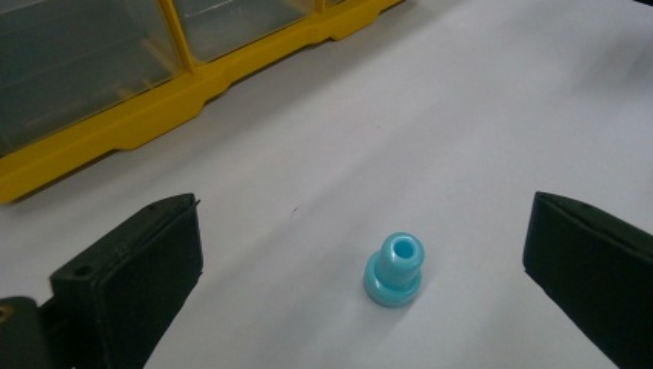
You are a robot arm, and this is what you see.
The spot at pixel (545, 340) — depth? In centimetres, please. 15.1 centimetres.
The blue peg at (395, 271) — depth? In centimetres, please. 13.7 centimetres.
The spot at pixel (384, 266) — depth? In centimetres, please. 14.2 centimetres.
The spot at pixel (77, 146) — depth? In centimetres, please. 18.6 centimetres.
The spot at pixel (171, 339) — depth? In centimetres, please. 14.8 centimetres.
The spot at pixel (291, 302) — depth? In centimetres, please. 15.9 centimetres.
